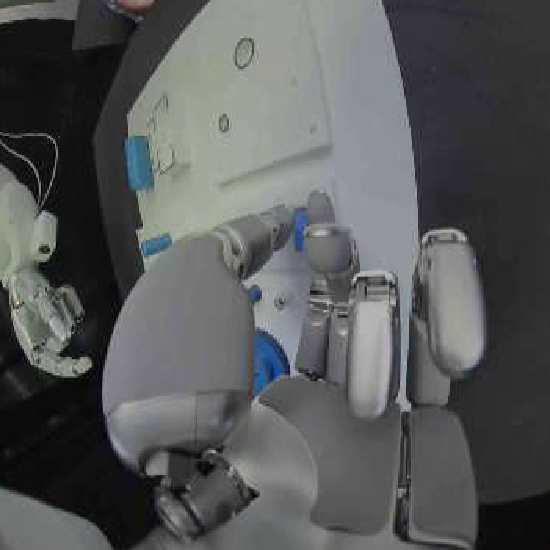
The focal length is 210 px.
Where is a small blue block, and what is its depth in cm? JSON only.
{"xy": [137, 146], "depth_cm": 23.6}
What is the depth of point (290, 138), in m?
0.144
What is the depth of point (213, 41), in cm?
16.2
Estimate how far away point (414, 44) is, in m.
0.095
